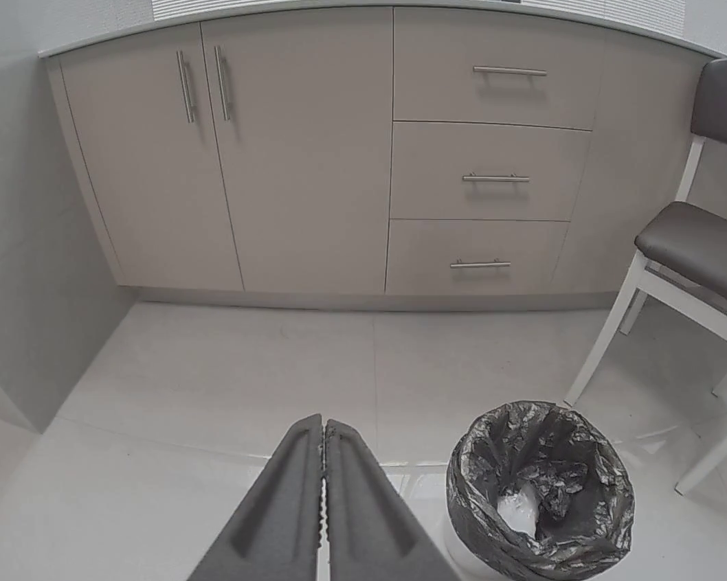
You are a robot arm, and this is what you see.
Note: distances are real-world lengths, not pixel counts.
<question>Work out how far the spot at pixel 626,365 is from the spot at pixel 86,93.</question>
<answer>1.534 m.</answer>
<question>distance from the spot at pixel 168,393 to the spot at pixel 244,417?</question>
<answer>0.212 m.</answer>
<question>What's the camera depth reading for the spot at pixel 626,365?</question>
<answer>0.876 m.</answer>
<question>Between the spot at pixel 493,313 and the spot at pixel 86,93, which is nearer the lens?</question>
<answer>The spot at pixel 86,93.</answer>
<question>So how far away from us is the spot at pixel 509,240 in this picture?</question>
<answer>0.840 m.</answer>
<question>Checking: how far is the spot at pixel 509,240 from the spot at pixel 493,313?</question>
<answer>0.290 m.</answer>
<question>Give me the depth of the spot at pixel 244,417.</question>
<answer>0.756 m.</answer>
